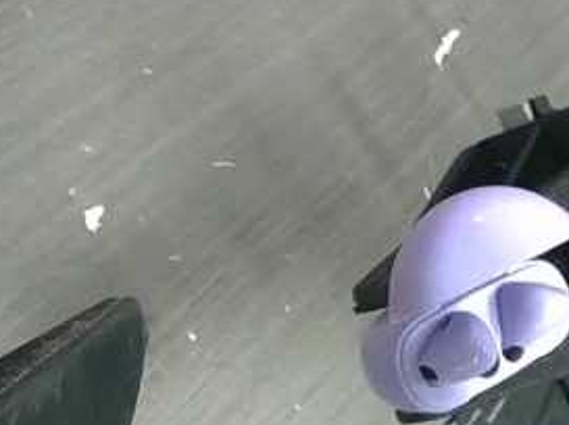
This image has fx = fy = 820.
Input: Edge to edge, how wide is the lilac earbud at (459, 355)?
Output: 0.015 meters
